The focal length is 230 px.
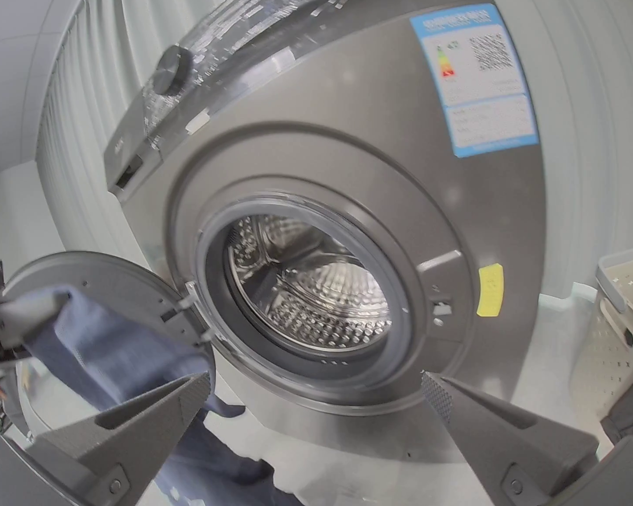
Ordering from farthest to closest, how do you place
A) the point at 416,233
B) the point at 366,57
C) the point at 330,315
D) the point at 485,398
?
the point at 330,315, the point at 416,233, the point at 366,57, the point at 485,398

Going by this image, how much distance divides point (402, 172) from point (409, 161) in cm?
1.0

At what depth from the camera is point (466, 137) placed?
0.136 m

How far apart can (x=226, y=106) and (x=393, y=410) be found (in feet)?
1.474

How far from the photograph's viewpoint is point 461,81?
0.119 meters

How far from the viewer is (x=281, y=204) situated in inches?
8.77

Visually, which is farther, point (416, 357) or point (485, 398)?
point (416, 357)

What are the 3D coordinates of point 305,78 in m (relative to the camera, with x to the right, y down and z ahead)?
(-0.008, -0.141, 0.157)

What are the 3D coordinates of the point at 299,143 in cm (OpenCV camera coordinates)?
(-1.5, -9.7, 19.0)

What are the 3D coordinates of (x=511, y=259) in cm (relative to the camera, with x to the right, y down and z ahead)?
(16.4, 0.4, 15.7)

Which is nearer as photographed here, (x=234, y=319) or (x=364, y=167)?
(x=364, y=167)

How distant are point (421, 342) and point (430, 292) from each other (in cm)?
6.7

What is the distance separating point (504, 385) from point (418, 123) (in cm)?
30.8

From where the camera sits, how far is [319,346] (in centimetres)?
42.6

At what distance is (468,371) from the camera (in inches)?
8.60

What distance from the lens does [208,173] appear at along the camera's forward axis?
24.8 cm

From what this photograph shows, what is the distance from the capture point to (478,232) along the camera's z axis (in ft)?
0.528

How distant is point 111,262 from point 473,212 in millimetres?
467

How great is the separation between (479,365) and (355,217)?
0.220 metres

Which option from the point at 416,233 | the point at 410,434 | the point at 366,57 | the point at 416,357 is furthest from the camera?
the point at 410,434

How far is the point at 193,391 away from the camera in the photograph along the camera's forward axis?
80 mm

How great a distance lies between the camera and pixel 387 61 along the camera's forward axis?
0.432 ft

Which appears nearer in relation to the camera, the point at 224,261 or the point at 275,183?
the point at 275,183
